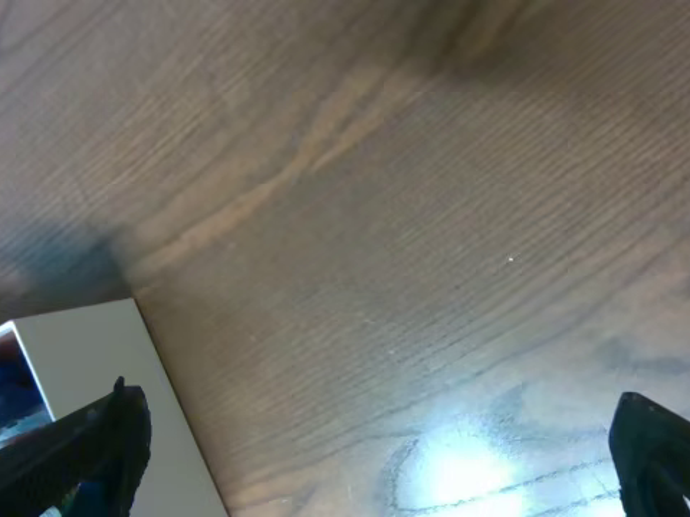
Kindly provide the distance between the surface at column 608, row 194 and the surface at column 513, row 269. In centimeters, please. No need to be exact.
7
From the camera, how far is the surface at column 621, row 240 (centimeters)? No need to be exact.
25
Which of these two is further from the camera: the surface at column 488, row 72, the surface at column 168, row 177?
surface at column 168, row 177
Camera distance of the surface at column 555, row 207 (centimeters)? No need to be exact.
26
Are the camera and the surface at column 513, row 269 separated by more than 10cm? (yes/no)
Yes
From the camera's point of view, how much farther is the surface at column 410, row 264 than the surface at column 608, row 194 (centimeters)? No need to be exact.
4
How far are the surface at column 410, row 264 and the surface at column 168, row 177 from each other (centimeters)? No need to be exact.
19
